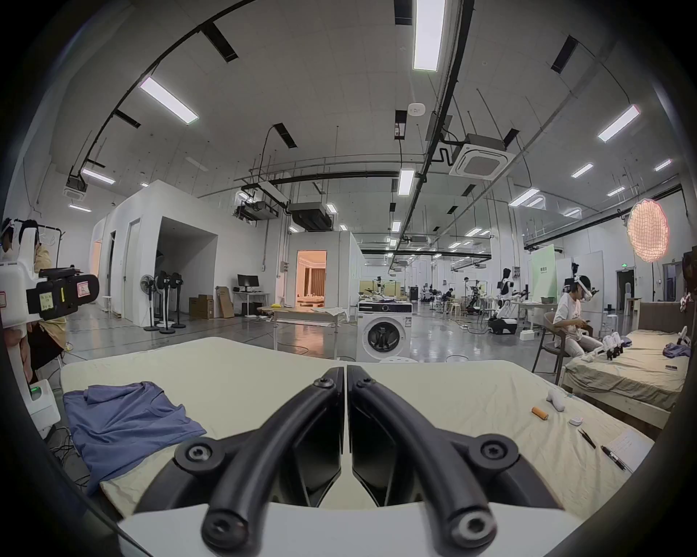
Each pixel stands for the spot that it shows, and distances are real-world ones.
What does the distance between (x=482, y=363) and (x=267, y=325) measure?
4999mm

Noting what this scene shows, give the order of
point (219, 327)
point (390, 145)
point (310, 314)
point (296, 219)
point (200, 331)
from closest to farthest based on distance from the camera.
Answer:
1. point (310, 314)
2. point (200, 331)
3. point (219, 327)
4. point (390, 145)
5. point (296, 219)

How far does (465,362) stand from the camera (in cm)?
101.1

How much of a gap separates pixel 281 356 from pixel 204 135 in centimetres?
705.0

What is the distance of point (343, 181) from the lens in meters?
7.743

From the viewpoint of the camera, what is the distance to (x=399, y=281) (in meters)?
8.316

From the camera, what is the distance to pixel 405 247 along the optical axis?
8520 mm

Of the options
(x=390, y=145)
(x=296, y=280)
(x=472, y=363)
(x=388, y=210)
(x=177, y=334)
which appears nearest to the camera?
(x=472, y=363)

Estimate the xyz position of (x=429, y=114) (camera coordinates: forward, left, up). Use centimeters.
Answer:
(387.8, -205.3, 416.1)

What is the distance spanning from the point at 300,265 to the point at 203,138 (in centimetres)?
583.4

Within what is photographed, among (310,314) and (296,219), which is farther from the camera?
(296,219)

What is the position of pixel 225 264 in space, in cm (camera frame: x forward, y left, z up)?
(542.2, 366.8, 42.6)

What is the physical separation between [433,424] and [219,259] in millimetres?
6214

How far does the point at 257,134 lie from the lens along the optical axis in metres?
4.765

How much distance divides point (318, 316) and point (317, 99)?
4944 mm

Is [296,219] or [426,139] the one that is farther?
[296,219]

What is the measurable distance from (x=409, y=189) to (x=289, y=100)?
372.2cm

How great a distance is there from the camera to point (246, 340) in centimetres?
331.0

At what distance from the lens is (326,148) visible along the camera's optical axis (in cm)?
566.8

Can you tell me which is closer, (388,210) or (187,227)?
(187,227)

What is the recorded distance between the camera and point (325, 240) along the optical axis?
7.504m

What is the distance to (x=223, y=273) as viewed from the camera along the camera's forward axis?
5351mm

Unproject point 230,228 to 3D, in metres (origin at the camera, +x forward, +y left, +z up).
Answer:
(5.551, 3.622, 1.553)
